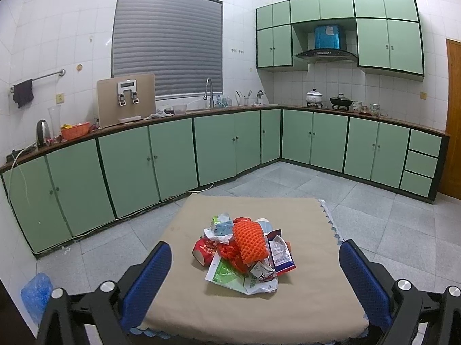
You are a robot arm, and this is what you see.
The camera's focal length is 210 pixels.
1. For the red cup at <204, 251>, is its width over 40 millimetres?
yes
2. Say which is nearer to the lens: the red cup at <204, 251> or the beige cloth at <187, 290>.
the beige cloth
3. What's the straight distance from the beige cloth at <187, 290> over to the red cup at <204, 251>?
around 11.2 centimetres
